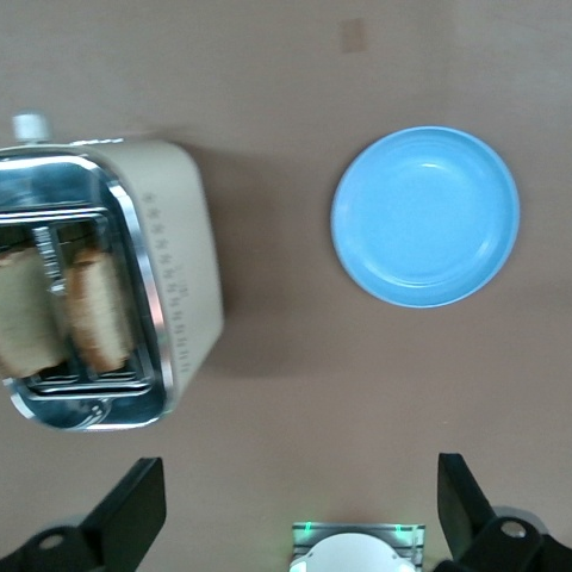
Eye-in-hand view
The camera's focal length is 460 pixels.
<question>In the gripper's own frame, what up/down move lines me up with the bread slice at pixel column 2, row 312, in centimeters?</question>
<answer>Up: 2.9 centimeters</answer>
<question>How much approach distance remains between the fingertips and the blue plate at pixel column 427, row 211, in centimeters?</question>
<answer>About 35.7 centimeters</answer>
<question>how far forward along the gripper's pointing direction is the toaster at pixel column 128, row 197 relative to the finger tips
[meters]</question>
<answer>About 0.193 meters</answer>
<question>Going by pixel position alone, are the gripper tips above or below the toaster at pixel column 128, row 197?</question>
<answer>Below</answer>
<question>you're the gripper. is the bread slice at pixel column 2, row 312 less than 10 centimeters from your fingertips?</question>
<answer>Nope</answer>
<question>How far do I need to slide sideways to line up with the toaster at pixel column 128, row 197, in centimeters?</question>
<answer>Left: 14.5 centimeters</answer>
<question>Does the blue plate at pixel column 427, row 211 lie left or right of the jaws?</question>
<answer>Right</answer>
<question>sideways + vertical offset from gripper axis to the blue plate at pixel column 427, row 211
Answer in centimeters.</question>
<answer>Right: 11.3 centimeters and up: 11.9 centimeters</answer>
